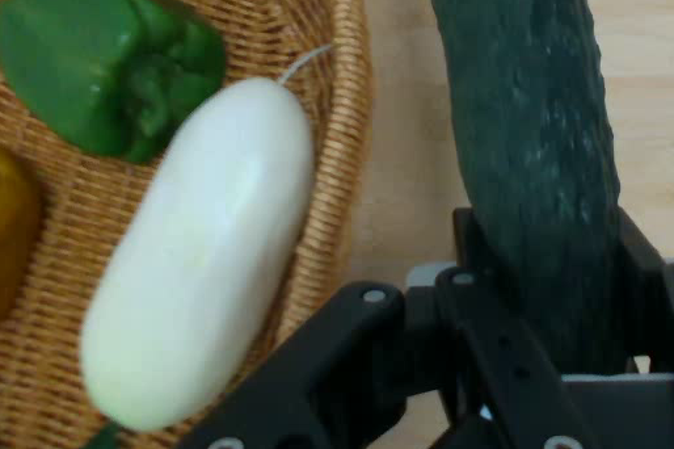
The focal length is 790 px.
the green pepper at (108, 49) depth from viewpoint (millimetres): 294
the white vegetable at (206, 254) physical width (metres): 0.058
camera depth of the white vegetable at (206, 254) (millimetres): 281
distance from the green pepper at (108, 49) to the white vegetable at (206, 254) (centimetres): 8.5
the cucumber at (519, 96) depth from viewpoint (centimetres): 16.2
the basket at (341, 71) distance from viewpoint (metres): 0.272
